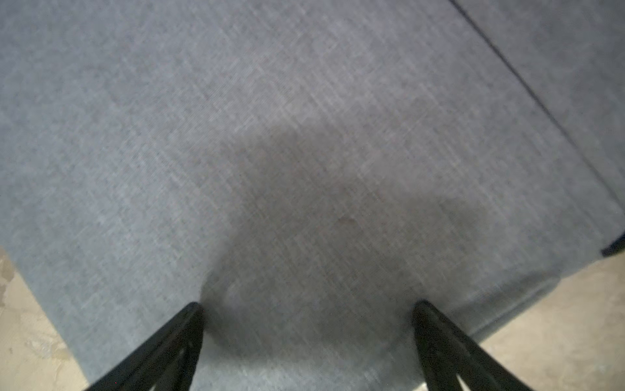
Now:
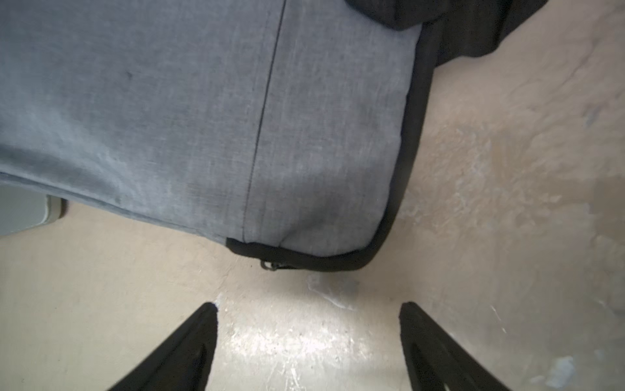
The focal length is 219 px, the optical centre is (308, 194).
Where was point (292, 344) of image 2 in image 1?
out of view
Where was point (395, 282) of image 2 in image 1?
out of view
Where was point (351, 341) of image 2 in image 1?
out of view
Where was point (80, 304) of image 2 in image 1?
out of view
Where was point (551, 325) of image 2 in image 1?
out of view
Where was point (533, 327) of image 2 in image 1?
out of view
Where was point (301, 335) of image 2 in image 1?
out of view
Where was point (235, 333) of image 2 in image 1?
out of view
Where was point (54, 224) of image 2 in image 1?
out of view
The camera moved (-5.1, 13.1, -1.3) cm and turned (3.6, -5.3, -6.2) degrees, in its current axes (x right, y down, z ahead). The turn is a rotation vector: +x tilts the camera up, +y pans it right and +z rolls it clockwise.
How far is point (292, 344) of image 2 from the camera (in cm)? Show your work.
Match in image 1: out of view, so can't triangulate
Depth by eye ≈ 13.7 cm
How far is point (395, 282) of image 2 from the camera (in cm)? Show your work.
Match in image 1: out of view, so can't triangulate
Depth by eye ≈ 12.6 cm
